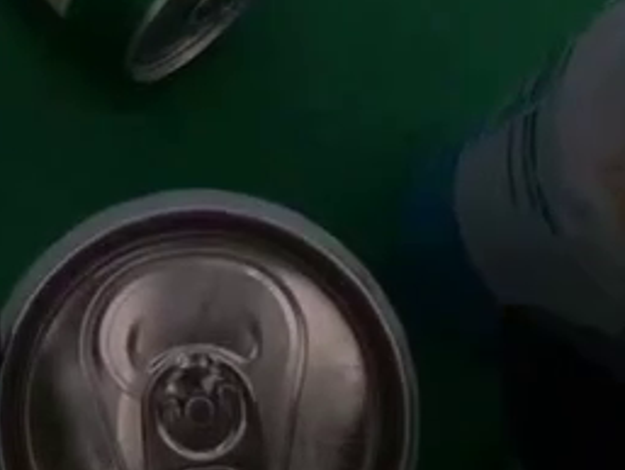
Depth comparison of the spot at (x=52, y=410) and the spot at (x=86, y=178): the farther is the spot at (x=86, y=178).
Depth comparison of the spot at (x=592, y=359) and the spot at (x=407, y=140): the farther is the spot at (x=407, y=140).
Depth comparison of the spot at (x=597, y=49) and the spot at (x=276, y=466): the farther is the spot at (x=597, y=49).
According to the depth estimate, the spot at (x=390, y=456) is 0.11 meters from the camera.
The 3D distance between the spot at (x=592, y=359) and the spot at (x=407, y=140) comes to 0.16 meters.
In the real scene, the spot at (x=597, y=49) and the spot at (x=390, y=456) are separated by 0.08 meters, point to point.
